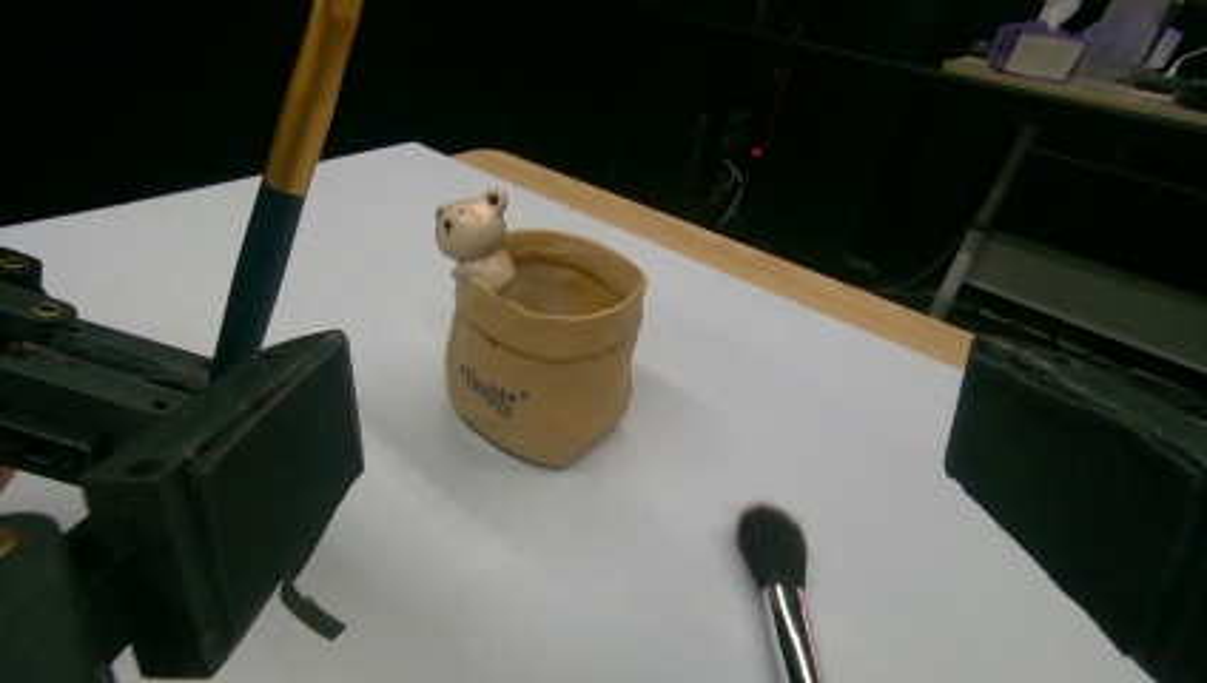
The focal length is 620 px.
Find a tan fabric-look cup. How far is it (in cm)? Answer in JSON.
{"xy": [542, 334], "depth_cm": 22.6}
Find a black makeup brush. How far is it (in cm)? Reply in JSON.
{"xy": [772, 547], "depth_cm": 22.2}
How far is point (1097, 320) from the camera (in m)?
1.346
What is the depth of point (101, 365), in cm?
13.2
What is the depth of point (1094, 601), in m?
0.070
